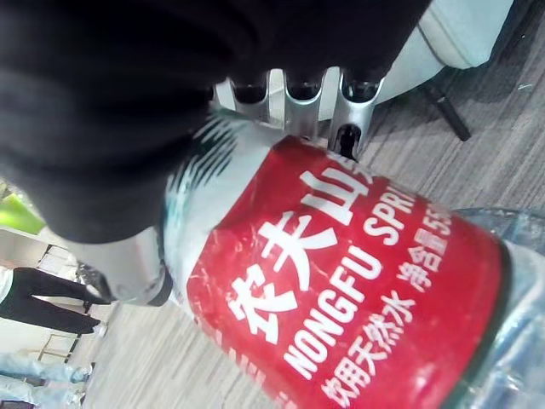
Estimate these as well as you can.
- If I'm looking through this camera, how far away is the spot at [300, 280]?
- 6.6 cm
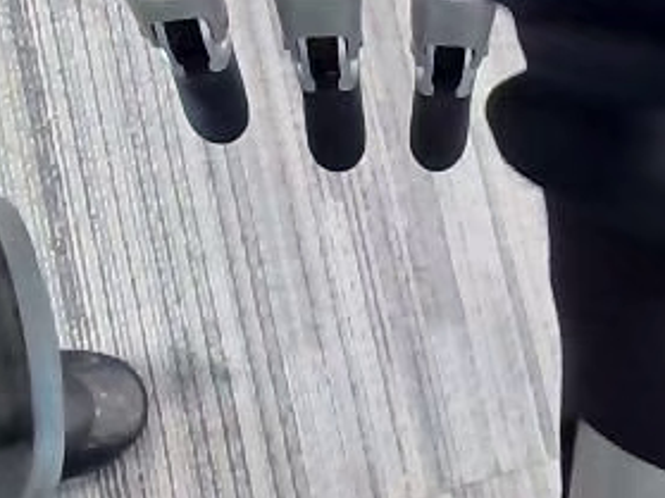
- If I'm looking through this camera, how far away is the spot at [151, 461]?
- 40.2 cm
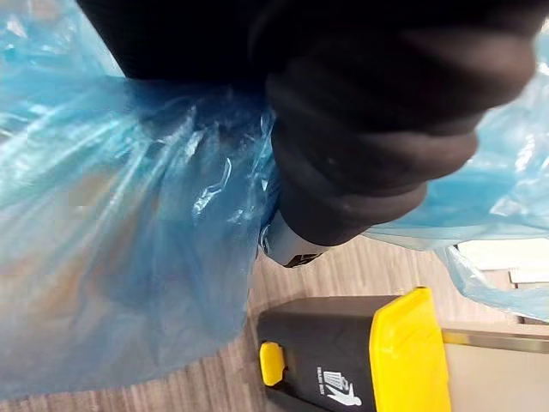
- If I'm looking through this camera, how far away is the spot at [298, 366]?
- 72.8 cm
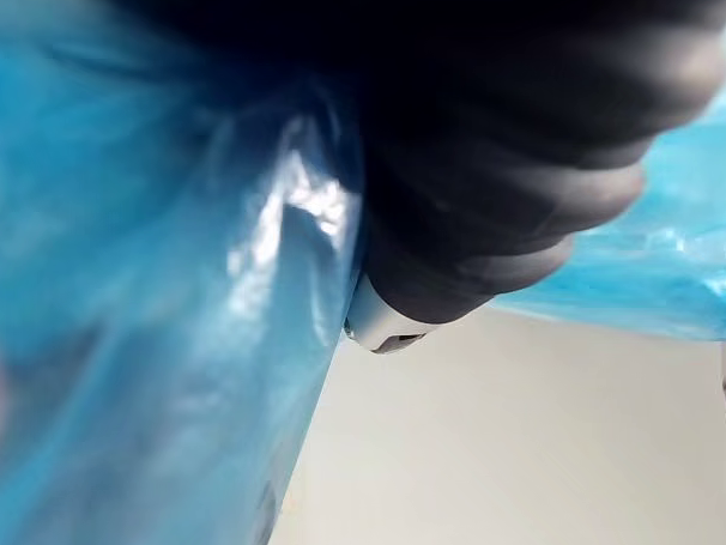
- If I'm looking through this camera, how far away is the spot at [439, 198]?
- 7.2 cm
